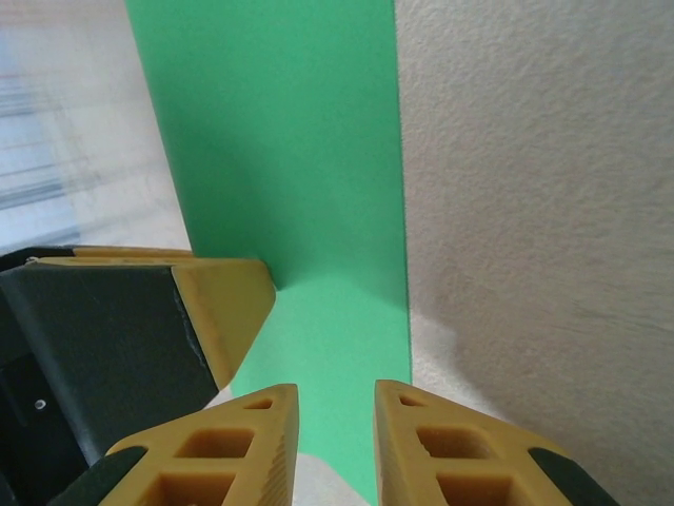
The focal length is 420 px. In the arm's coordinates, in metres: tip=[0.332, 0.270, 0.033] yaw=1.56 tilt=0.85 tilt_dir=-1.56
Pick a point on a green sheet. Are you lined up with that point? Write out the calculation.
Green sheet: pixel (275, 92)
Where the gripper would land, going straight down: (405, 353)
Error right in the image ≈ -0.048 m
Error up in the image ≈ 0.060 m
Image right, in the arm's axes = (cos(yaw), sin(yaw)) = (cos(1.56), sin(1.56)) = (0.011, 1.000)
Image up, in the arm's axes = (-sin(yaw), cos(yaw)) = (-1.000, 0.011)
Move = error right × image right + error up × image up = -0.048 × (0.011, 1.000) + 0.060 × (-1.000, 0.011) = (-0.061, -0.047) m
Target = tip + move = (0.332, 0.270) + (-0.061, -0.047) = (0.271, 0.223) m
Distance to move = √((-0.061)² + (-0.047)²) = 0.077 m
Lined up (within 0.02 m)? 0.077 ≥ 0.02, so no
